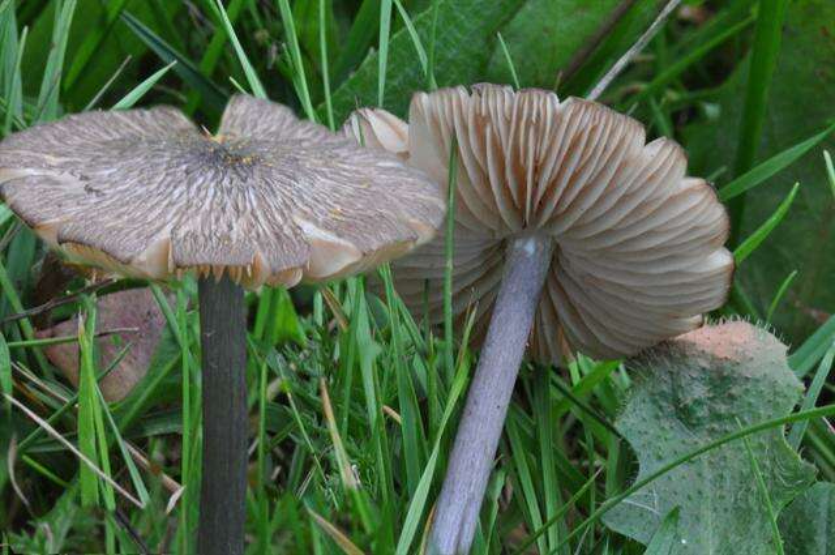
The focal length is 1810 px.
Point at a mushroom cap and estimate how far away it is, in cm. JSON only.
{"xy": [573, 203], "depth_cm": 20.4}
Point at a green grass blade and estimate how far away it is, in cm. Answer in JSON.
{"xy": [88, 412], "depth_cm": 18.9}
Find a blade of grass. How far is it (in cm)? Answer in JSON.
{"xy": [403, 393], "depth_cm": 19.9}
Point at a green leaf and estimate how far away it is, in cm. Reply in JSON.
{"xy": [765, 229], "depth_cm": 21.8}
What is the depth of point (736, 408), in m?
0.208
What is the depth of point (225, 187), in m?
0.170
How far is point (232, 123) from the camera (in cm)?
18.9
